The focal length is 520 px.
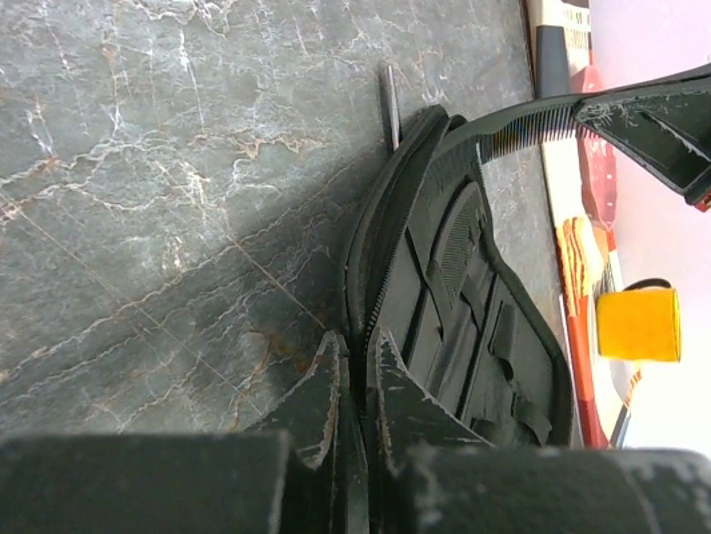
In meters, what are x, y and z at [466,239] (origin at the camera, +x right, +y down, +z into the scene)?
(0.064, -0.016, 0.301)

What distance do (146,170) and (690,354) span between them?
83.4 cm

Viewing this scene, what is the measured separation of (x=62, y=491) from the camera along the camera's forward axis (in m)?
0.033

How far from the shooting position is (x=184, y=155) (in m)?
0.164

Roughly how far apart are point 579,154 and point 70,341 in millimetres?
526

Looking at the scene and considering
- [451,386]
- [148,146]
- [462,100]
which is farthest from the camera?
[462,100]

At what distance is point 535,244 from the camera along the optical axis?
0.454m

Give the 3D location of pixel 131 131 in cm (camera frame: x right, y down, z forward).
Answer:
(-6.4, -3.9, 15.0)

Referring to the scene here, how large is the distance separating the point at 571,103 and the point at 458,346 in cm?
15.8

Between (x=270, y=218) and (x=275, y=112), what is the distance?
41mm

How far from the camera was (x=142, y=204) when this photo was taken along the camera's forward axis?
152 millimetres

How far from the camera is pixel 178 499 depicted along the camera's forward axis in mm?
32

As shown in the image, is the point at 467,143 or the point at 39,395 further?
the point at 467,143

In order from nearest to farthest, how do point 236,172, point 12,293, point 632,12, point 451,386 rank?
point 12,293, point 236,172, point 451,386, point 632,12

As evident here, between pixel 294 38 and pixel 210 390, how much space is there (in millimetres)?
140

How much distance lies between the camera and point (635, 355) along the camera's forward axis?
0.618m

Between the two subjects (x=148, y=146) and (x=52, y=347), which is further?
(x=148, y=146)

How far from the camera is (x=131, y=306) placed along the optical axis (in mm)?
146

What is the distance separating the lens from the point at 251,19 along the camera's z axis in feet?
0.632

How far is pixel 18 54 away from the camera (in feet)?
0.418

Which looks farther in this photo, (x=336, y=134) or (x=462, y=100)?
(x=462, y=100)

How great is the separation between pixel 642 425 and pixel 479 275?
0.650 meters

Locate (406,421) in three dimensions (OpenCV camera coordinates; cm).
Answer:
(0.8, 2.5, 8.5)
